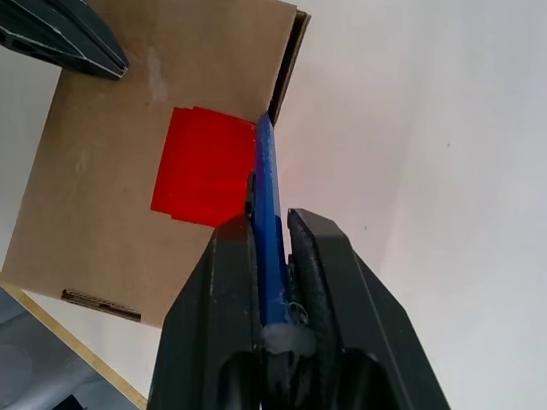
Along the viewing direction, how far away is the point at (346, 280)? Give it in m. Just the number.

0.068

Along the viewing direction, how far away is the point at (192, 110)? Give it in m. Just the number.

0.136

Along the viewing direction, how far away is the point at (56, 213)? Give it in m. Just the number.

0.128

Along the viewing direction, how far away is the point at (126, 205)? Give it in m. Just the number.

0.131

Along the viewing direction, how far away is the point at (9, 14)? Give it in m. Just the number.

0.110

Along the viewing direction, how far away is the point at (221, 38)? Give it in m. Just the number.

0.137

